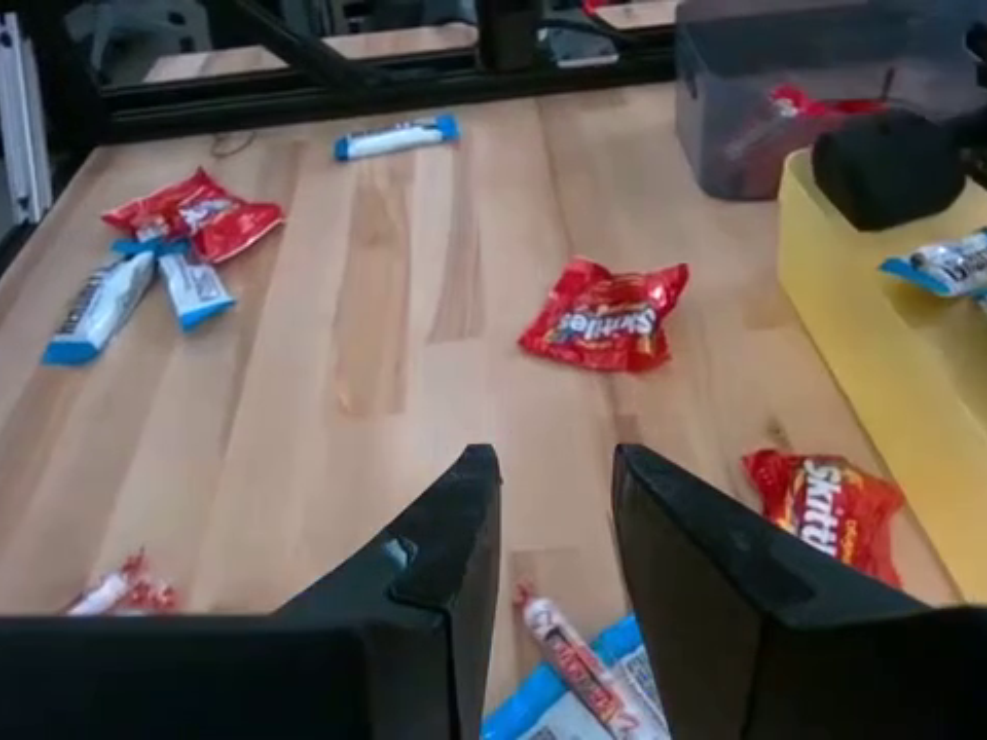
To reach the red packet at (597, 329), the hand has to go right.
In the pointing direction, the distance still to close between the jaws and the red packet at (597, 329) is 0.234 meters.
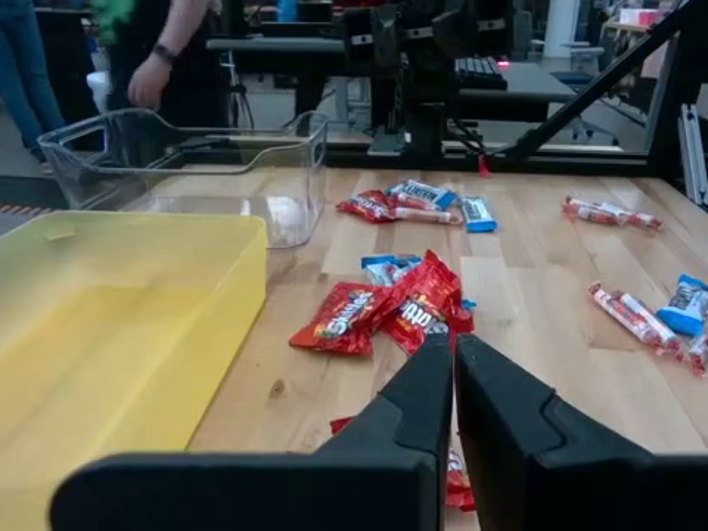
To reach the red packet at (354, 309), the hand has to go left.
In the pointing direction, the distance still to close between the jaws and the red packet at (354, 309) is 0.233 meters.
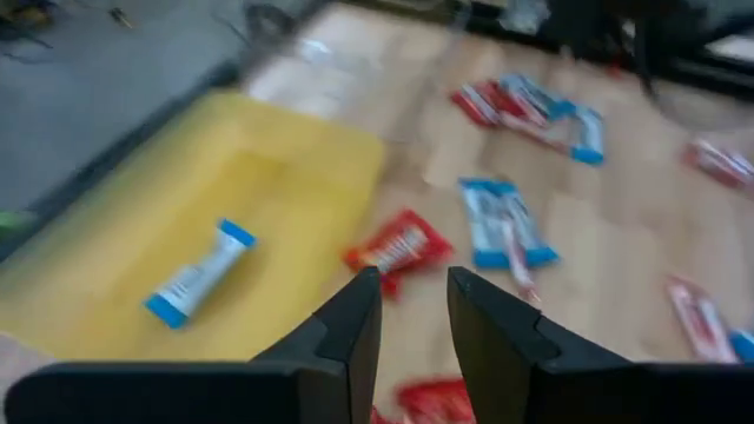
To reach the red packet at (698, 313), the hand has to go right.
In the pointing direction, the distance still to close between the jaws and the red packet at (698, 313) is 0.169 meters.
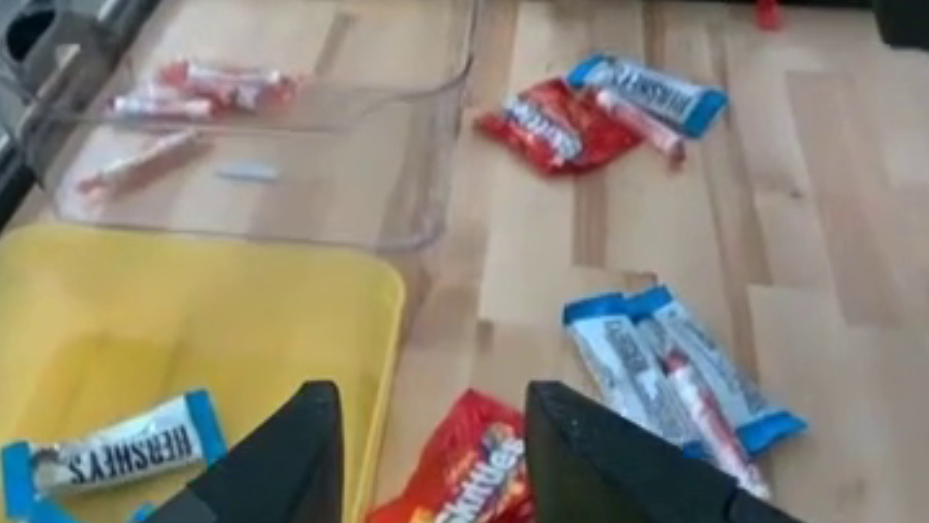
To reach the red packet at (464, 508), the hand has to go right.
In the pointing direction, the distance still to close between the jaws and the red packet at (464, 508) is 0.181 meters.
